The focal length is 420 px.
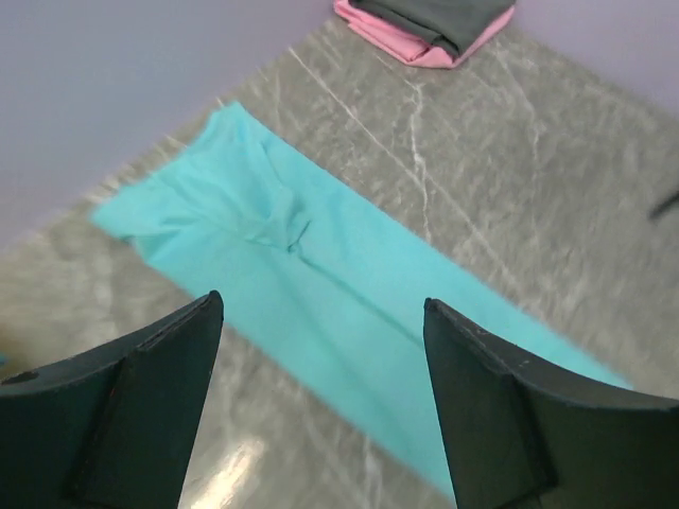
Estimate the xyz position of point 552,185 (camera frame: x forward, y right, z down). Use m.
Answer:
(0.573, 0.297, -0.100)

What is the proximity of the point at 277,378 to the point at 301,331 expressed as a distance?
0.054m

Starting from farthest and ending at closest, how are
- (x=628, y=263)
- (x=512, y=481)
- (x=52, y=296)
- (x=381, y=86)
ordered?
(x=381, y=86)
(x=628, y=263)
(x=52, y=296)
(x=512, y=481)

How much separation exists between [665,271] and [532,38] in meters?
0.446

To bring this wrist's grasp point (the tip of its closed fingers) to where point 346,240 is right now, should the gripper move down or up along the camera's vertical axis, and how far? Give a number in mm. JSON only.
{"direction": "up", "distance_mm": 38}

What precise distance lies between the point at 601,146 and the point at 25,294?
772 mm

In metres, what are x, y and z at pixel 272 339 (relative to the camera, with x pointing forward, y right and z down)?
(0.435, -0.069, 0.087)

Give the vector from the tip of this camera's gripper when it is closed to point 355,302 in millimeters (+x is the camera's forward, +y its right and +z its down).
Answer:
(313, 26, 33)

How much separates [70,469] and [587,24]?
0.861 meters

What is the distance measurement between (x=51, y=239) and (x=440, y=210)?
0.459 meters

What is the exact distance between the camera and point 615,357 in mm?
471

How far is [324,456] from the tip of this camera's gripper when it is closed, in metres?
0.300

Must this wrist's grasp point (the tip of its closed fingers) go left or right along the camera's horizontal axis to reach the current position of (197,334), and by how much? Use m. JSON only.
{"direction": "left", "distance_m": 0.036}

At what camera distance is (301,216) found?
0.501m

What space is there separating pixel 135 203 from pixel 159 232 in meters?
0.046

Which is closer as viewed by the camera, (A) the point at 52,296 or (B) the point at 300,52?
(A) the point at 52,296

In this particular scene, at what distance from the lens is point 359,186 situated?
1.757 ft

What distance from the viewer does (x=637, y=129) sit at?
64.0 centimetres

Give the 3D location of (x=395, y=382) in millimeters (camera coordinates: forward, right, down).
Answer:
(428, 59, 129)

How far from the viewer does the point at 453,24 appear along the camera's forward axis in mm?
627

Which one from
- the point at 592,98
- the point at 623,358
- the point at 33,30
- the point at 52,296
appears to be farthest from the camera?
the point at 592,98

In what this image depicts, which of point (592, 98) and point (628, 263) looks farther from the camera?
point (592, 98)

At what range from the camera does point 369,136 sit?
57.5cm

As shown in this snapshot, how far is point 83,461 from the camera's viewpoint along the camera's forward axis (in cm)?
7.0

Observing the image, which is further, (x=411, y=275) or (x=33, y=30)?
(x=411, y=275)

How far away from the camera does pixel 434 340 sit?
13.2 centimetres

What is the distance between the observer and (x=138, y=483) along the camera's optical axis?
0.089 m
